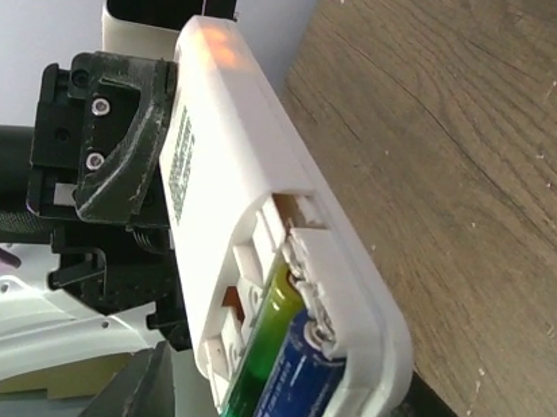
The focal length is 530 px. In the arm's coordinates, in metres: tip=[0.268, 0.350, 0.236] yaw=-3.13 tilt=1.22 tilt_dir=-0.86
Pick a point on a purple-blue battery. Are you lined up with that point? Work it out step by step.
Purple-blue battery: pixel (304, 381)
Where the gripper would land if lowered vertically: (290, 378)
Offset right in the image ~ 0.022 m
Offset up in the image ~ -0.001 m
Image right, in the arm's axes = (cos(yaw), sin(yaw)) = (cos(-3.13), sin(-3.13)) = (-1.000, -0.012)
Image up, in the arm's axes = (-sin(yaw), cos(yaw)) = (0.012, -1.000)
Move = offset right * image right + offset up * image up = 0.022 * (-1.000, -0.012) + (-0.001) * (0.012, -1.000) = (-0.022, 0.001) m
New position = tip + move = (0.268, 0.350) + (-0.022, 0.001) = (0.246, 0.351) m
Length of the move = sqrt((-0.022)**2 + 0.001**2) = 0.022 m
Lined up (within 0.02 m)? 0.022 >= 0.02, so no
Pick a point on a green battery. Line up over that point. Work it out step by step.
Green battery: pixel (282, 302)
Where the gripper would land if lowered vertically: (290, 378)
Offset right in the image ~ 0.015 m
Offset up in the image ~ 0.010 m
Image right, in the arm's axes = (cos(yaw), sin(yaw)) = (cos(-3.13), sin(-3.13)) = (-1.000, -0.012)
Image up, in the arm's axes = (-sin(yaw), cos(yaw)) = (0.012, -1.000)
Move = offset right * image right + offset up * image up = 0.015 * (-1.000, -0.012) + 0.010 * (0.012, -1.000) = (-0.015, -0.010) m
New position = tip + move = (0.268, 0.350) + (-0.015, -0.010) = (0.253, 0.340) m
Length of the move = sqrt((-0.015)**2 + (-0.010)**2) = 0.018 m
Lined up already (within 0.02 m)? 0.018 < 0.02, so yes
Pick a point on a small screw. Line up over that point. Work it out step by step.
Small screw: pixel (100, 104)
Where the gripper would land if lowered vertically: (290, 378)
Offset right in the image ~ -0.100 m
Offset up in the image ~ 0.099 m
Image right, in the arm's axes = (cos(yaw), sin(yaw)) = (cos(-3.13), sin(-3.13)) = (-1.000, -0.012)
Image up, in the arm's axes = (-sin(yaw), cos(yaw)) = (0.012, -1.000)
Move = offset right * image right + offset up * image up = -0.100 * (-1.000, -0.012) + 0.099 * (0.012, -1.000) = (0.101, -0.098) m
New position = tip + move = (0.268, 0.350) + (0.101, -0.098) = (0.369, 0.252) m
Length of the move = sqrt(0.101**2 + (-0.098)**2) = 0.141 m
Lined up already (within 0.02 m)? 0.141 >= 0.02, so no
